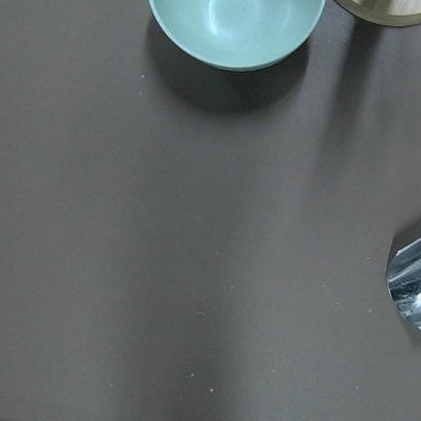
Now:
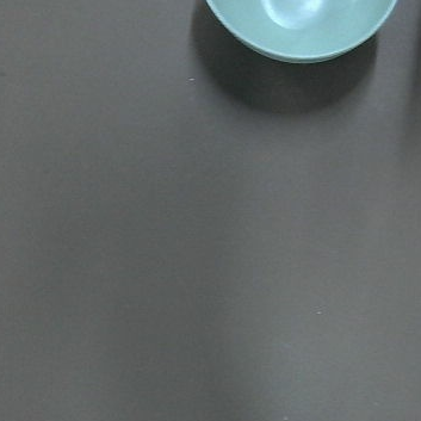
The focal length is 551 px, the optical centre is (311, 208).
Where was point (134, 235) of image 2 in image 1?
[80, 206]
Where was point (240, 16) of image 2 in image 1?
[186, 26]
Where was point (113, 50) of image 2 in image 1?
[78, 47]
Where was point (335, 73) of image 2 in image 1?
[269, 82]
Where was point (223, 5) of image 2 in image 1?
[169, 16]
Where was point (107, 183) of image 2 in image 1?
[62, 159]
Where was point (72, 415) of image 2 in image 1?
[13, 354]
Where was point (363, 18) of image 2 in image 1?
[291, 37]
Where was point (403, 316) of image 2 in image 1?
[307, 297]
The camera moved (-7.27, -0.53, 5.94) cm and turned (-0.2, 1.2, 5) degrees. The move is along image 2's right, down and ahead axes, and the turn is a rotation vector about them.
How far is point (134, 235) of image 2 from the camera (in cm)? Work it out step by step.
Match in image 1: (80, 206)
Lens distortion: small
Without the rotation = (80, 206) rotated by (0.2, -1.2, -5) degrees = (67, 225)
Parallax in x = 67 − 134 = -67 px
Pixels from centre = 67 − 311 = -244 px
Depth = (focal length × move right − pixels from centre × move ahead) ÷ parallax = (551 × (-7.27) − (-244) × 5.94) ÷ (-67) = (-4005.77 − (-1449.36)) ÷ (-67) = -2556.41 ÷ (-67) = 38.2 cm
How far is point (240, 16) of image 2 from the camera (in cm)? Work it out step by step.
Match in image 1: (186, 26)
Lens distortion: small
Without the rotation = (186, 26) rotated by (0.2, -1.2, -5) degrees = (158, 35)
Parallax in x = 158 − 240 = -82 px
Pixels from centre = 158 − 311 = -153 px
Depth = (focal length × move right − pixels from centre × move ahead) ÷ parallax = (551 × (-7.27) − (-153) × 5.94) ÷ (-82) = (-4005.77 − (-908.82)) ÷ (-82) = -3096.95 ÷ (-82) = 37.8 cm
